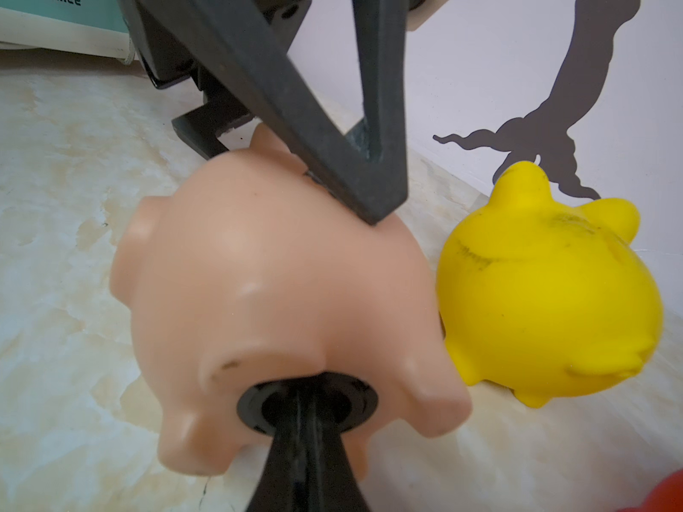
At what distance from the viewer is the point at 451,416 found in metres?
0.091

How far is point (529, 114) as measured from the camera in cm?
46.3

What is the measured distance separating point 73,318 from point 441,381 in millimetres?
170

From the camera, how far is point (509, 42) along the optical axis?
1.479 feet

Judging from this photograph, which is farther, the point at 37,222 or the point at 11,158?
the point at 11,158

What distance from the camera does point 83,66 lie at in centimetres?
31.9

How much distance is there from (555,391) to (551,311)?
4.9 centimetres

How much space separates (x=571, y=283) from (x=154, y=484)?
0.201 m

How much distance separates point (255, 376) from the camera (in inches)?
2.85

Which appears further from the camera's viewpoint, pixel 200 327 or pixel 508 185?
pixel 508 185

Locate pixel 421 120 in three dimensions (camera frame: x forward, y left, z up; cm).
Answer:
(54.8, -14.4, 23.5)

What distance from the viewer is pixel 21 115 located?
21.7cm

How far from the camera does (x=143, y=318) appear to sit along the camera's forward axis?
0.079 meters

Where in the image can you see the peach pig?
[271,288]

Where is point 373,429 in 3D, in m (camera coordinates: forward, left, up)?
(0.098, -0.010, -0.053)

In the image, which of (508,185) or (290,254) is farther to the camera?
(508,185)

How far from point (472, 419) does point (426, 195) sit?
277 millimetres

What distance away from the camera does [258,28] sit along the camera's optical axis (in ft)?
0.193
